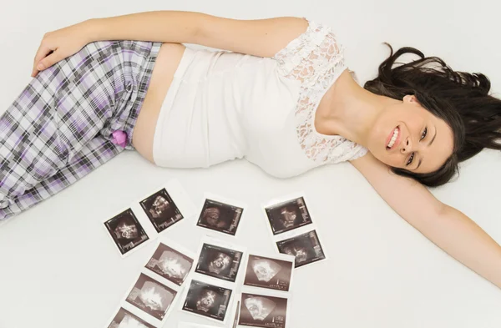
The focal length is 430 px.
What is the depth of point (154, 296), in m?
1.386
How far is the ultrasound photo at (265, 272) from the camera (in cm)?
142.9
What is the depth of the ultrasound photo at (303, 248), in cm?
146.1
